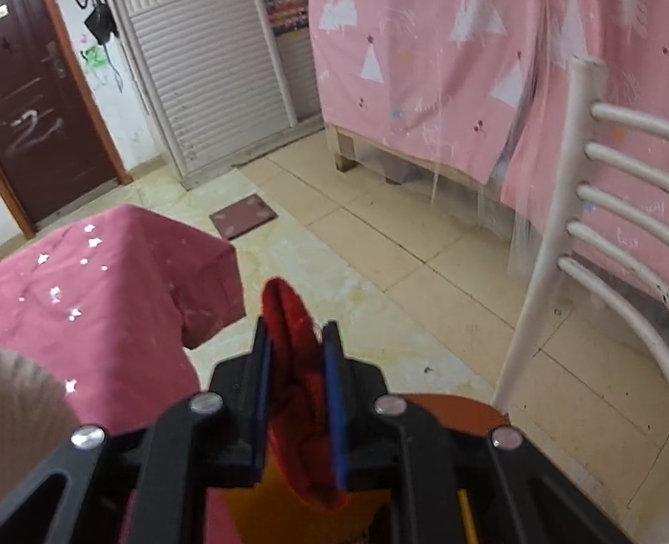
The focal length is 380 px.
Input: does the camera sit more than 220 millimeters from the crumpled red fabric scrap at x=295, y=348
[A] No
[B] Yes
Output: A
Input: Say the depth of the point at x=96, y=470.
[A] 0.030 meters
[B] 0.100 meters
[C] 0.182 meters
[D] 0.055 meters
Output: D
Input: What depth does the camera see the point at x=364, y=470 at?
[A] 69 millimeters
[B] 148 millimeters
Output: A
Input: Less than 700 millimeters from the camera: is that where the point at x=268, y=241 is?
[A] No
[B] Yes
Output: A
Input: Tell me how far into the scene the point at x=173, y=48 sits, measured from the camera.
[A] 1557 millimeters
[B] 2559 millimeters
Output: A
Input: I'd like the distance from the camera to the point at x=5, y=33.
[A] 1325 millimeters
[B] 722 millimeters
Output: A
